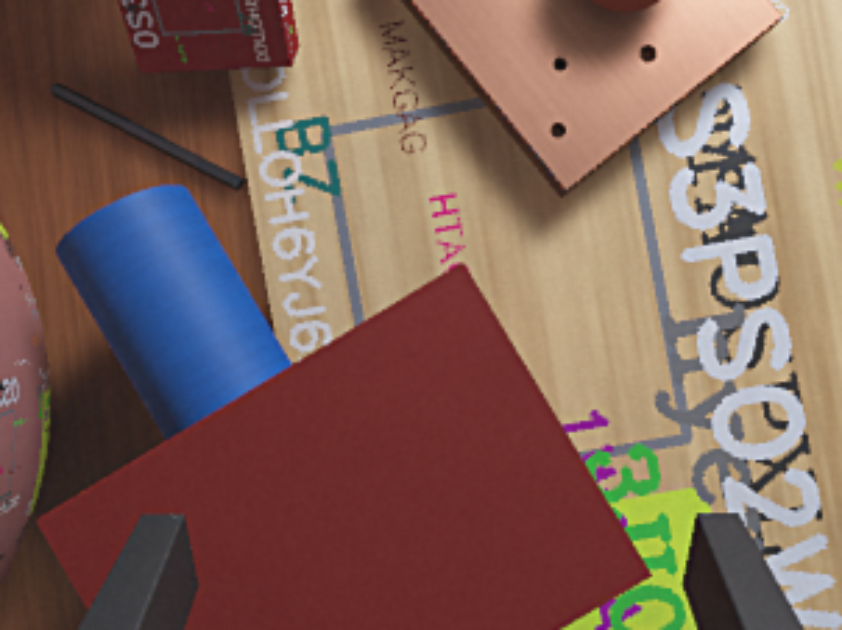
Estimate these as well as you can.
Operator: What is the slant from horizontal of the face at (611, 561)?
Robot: 0 deg
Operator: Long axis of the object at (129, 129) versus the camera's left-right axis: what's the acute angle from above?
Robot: 27 deg
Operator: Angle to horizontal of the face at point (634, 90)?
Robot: 0 deg
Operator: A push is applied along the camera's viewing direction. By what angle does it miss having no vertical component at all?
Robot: 86 deg
